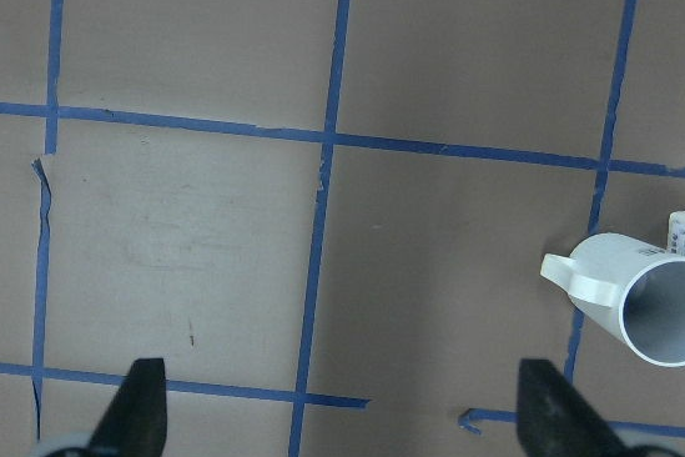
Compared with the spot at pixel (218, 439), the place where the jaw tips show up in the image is higher.
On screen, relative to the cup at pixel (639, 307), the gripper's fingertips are lower.
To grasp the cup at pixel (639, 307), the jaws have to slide right.
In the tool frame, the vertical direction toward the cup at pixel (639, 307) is down.
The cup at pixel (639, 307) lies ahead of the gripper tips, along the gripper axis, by 33cm.
